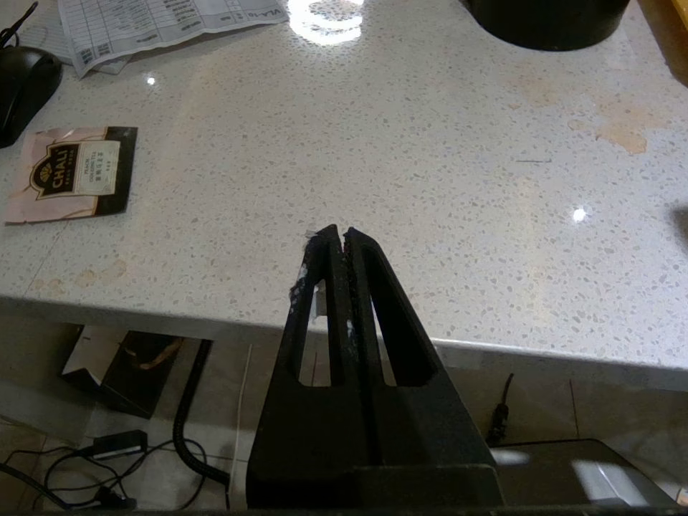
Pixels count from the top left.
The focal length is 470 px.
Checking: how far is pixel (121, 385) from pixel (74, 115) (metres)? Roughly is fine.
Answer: 0.76
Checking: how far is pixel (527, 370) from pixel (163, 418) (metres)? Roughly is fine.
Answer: 1.01
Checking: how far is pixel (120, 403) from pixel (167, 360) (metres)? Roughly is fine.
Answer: 0.16
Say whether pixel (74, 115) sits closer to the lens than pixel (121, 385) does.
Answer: yes
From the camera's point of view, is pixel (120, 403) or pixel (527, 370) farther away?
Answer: pixel (120, 403)
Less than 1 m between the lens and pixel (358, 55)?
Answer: yes
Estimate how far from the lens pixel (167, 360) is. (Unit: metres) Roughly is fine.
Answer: 1.14
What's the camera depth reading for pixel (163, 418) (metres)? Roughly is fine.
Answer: 1.08
